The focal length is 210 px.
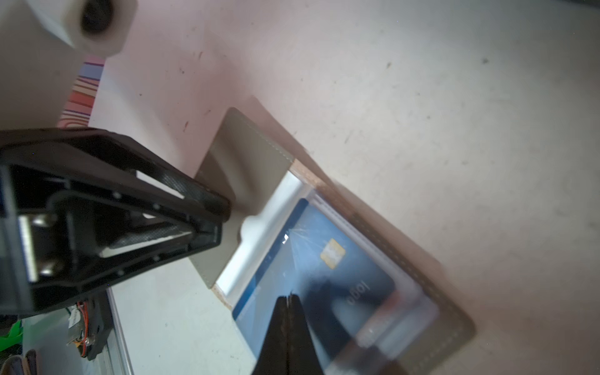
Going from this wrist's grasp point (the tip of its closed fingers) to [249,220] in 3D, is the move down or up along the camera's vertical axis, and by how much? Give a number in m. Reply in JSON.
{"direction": "up", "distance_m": 0.031}

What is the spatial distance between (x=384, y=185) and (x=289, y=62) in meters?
0.090

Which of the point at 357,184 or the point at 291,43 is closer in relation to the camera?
the point at 357,184

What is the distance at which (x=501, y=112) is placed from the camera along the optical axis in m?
0.075

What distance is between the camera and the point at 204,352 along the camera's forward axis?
16.0 cm

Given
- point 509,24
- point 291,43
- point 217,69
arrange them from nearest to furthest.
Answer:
point 509,24, point 291,43, point 217,69

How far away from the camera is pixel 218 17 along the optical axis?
182 mm

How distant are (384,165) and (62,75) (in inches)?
6.28

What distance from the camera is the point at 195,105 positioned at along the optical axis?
0.626ft

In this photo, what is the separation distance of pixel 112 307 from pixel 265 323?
269 mm

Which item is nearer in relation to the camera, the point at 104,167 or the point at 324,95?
the point at 104,167

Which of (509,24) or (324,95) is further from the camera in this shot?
(324,95)

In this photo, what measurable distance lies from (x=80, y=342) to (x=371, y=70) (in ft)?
1.434

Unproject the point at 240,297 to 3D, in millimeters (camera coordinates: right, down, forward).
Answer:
(-28, 60, 122)

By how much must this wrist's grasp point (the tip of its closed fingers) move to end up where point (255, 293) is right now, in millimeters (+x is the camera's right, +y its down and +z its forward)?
(-18, 5, 22)

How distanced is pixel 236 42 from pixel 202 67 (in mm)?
46

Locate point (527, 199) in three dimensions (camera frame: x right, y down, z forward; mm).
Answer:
(80, 4, 70)

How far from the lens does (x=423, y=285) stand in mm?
86

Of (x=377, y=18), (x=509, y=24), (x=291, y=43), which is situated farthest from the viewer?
(x=291, y=43)

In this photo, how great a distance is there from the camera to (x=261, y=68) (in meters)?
0.143

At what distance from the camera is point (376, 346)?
0.280 ft

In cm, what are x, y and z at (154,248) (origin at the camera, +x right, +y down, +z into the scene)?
(-6.7, 2.8, 10.4)

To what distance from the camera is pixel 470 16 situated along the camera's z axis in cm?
8.2

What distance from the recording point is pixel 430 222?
3.35 inches

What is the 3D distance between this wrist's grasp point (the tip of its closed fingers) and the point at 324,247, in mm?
30

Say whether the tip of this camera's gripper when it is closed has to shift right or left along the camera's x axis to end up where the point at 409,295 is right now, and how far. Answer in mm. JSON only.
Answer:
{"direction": "right", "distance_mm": 47}

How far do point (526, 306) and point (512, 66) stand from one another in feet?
0.254
